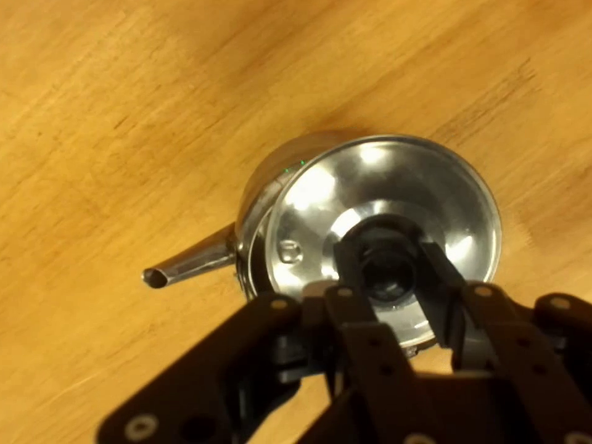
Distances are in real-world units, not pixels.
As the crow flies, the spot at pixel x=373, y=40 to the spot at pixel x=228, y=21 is 0.081 m.
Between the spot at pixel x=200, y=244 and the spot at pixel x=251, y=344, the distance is 0.154 m.
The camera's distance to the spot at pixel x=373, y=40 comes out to 0.255 m.
